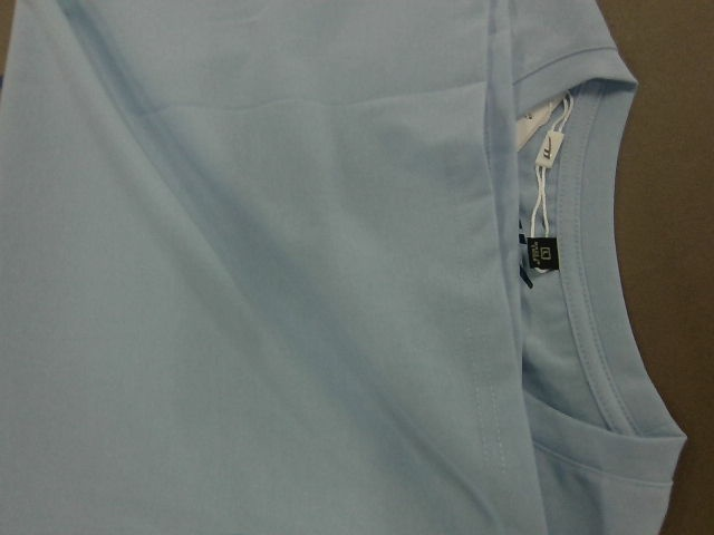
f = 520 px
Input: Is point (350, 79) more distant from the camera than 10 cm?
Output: yes
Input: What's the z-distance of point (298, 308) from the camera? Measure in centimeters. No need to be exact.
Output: Its depth is about 26 cm.
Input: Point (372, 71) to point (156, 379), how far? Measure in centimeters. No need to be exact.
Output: My estimate is 20 cm.
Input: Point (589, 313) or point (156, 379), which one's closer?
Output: That's point (589, 313).
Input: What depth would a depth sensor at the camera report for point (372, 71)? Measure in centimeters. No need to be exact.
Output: Approximately 28 cm.
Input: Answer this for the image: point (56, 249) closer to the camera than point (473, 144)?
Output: no
